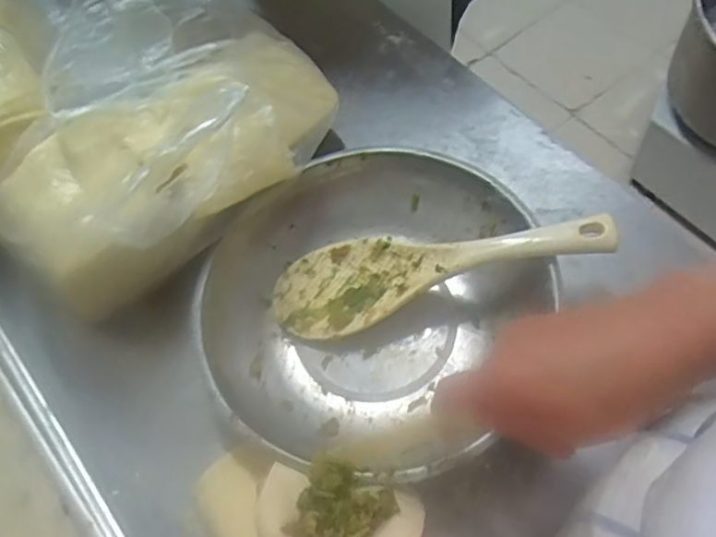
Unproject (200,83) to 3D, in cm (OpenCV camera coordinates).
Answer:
(-11.5, -13.6, 45.2)

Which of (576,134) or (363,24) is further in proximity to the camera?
(576,134)

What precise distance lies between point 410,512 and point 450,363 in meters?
0.125

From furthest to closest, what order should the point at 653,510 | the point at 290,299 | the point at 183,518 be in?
the point at 290,299 → the point at 183,518 → the point at 653,510

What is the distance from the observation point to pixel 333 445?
42.6 cm

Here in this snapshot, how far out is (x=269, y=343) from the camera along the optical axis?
478 millimetres

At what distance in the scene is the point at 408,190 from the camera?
0.501 meters

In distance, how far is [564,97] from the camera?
66.60 inches

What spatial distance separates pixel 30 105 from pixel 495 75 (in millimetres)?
1416

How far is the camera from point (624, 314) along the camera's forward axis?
11.79 inches

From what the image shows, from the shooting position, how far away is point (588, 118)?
1539 millimetres

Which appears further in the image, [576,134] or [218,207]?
[576,134]

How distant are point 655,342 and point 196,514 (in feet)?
1.047

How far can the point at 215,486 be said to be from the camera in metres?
0.429

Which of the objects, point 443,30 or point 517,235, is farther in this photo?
point 443,30

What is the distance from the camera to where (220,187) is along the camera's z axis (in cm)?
43.2

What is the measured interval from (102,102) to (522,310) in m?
0.343

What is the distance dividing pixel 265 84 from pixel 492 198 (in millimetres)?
192

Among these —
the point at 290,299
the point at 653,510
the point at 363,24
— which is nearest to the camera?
the point at 653,510

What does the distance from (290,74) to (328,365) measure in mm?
226

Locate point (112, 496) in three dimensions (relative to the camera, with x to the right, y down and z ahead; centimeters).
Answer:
(-17.4, 16.1, 43.5)

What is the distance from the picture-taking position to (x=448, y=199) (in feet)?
1.616

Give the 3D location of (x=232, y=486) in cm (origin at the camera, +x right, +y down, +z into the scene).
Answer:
(-8.6, 14.9, 42.2)
